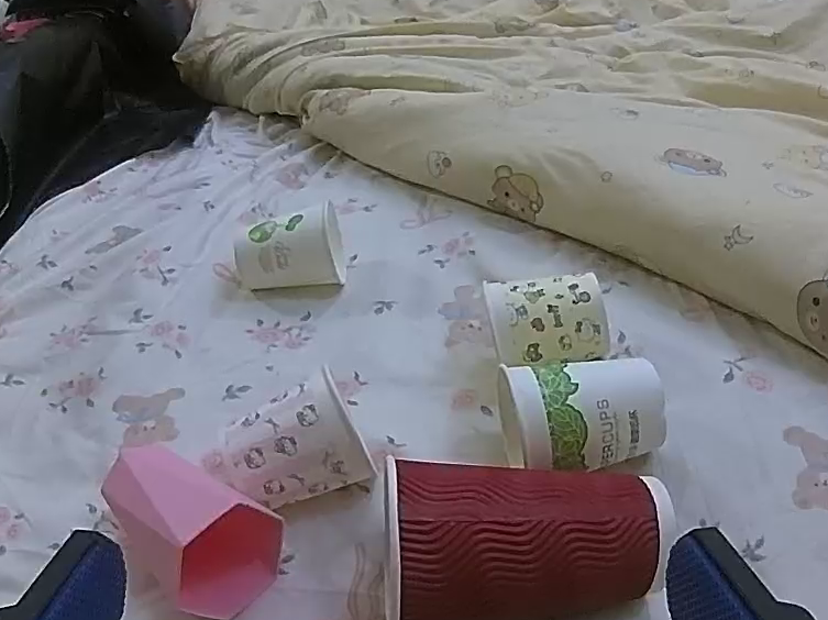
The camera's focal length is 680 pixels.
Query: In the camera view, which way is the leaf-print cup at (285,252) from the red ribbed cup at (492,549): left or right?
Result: left
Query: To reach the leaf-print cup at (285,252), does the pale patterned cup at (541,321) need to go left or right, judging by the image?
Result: left
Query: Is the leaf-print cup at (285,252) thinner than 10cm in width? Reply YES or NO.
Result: YES
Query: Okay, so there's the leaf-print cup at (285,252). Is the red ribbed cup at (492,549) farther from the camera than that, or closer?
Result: closer
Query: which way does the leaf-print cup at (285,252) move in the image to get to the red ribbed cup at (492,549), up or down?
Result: down
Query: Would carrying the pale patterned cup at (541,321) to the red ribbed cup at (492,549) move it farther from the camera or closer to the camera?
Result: closer
